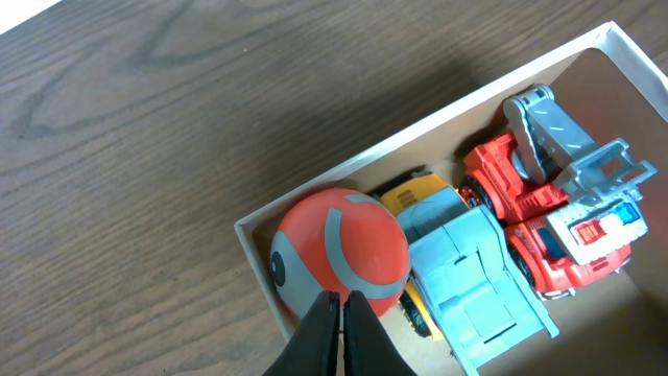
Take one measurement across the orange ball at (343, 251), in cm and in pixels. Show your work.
Real size ≈ 5.2 cm
Edge pixels: (271, 253), (407, 251)
Size in the image = sqrt((407 - 271)^2 + (253 - 251)^2) = 136 px
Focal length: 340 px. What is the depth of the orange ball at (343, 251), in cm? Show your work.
Distance = focal length * real size / size in the image = 340 * 5.2 / 136 = 13.0 cm
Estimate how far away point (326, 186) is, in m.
0.155
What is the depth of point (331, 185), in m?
0.156
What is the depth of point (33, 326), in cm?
24.2
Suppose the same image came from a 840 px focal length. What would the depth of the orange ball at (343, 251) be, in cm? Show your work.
Distance = focal length * real size / size in the image = 840 * 5.2 / 136 = 32.1 cm
